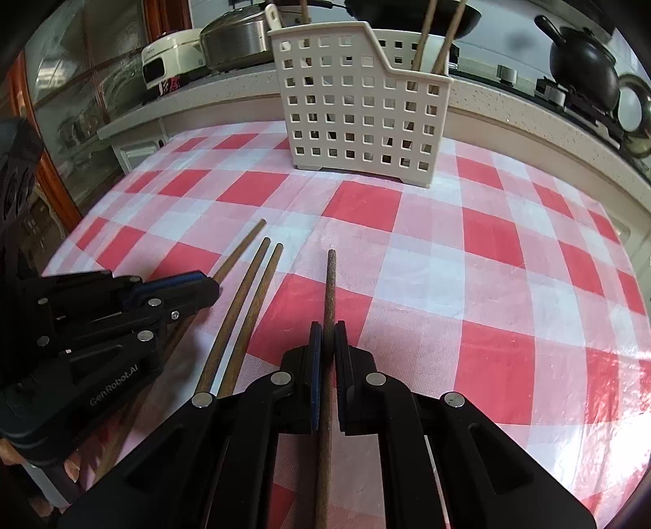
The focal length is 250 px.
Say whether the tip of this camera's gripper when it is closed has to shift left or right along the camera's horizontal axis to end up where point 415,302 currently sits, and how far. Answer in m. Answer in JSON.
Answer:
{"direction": "right", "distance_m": 0.050}

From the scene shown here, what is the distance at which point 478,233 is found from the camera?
0.568 ft

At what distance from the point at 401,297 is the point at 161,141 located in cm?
66.7

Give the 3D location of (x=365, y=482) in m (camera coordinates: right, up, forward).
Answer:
(0.017, -0.096, 0.082)

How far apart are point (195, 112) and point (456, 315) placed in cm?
54.2

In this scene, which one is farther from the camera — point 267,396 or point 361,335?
point 361,335

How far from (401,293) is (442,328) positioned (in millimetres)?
33

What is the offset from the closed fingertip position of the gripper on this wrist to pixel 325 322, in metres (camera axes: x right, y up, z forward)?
(-0.002, 0.009, 0.001)

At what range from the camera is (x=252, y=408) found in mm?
63

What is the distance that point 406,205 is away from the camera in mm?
197

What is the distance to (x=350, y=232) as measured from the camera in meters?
0.180

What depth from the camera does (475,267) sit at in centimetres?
15.3

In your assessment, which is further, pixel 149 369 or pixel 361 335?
pixel 361 335

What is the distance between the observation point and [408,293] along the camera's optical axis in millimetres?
144

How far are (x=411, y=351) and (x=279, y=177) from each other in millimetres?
200

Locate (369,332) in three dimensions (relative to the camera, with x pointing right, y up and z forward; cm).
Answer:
(2.3, -3.4, 13.1)

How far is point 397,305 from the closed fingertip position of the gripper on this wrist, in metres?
0.044

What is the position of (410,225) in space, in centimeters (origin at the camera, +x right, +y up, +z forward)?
(6.4, 3.4, 18.2)

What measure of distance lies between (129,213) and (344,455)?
0.329m

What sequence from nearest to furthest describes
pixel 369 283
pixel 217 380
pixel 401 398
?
1. pixel 401 398
2. pixel 217 380
3. pixel 369 283

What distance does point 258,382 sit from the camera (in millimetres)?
76

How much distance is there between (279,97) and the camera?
322 millimetres

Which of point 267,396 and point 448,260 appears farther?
point 448,260

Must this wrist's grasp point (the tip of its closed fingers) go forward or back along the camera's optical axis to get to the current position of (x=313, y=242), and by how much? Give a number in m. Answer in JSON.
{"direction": "forward", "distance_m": 0.046}

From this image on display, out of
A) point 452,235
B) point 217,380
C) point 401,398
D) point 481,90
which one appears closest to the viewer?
point 401,398

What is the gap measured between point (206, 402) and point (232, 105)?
45.9cm

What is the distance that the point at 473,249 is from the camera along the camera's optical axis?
163 millimetres
